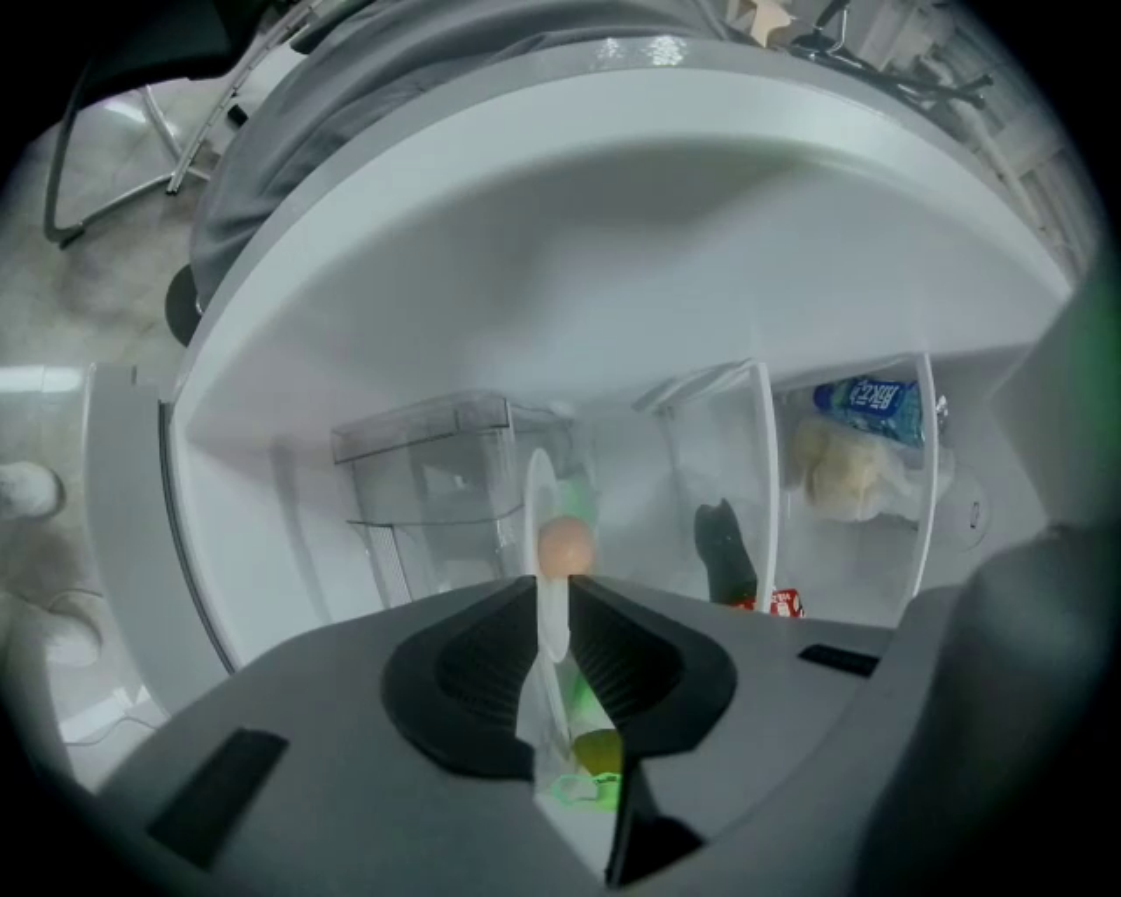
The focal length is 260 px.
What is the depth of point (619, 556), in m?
0.448
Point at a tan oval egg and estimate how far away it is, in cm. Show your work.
Location: (566, 549)
Opposite edges: (566, 517), (566, 575)
Size in pixels = 575 - 517 = 58 px
Actual size: about 3.9 cm
Distance = focal length * actual size / size in pixels = 260 * 3.9 / 58 = 17.5 cm
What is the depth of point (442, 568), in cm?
17.7
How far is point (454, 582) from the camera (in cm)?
17.8
